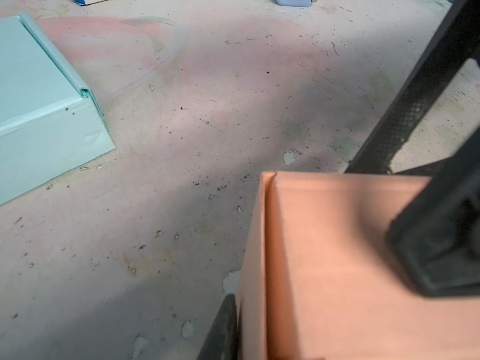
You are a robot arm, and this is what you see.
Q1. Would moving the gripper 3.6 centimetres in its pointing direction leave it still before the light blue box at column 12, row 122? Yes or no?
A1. yes

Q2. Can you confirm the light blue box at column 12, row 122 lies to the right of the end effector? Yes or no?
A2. no

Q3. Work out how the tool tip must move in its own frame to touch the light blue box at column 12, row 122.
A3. 13.0 centimetres to the left, 4.8 centimetres up, 6.6 centimetres forward

